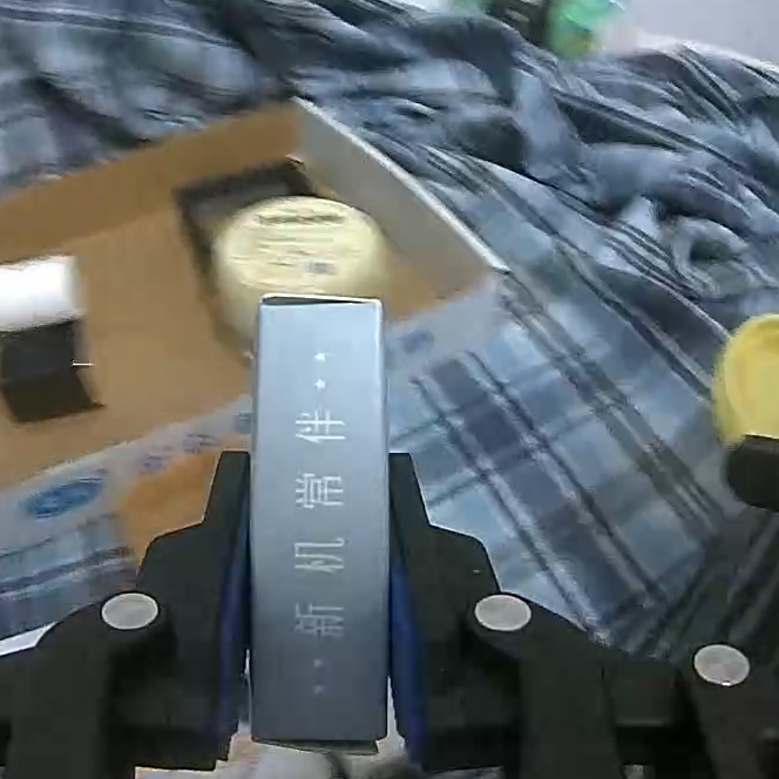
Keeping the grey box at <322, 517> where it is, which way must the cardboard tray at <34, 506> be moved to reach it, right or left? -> right
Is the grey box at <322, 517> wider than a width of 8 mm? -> yes
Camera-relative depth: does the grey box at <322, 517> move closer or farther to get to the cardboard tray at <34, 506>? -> farther
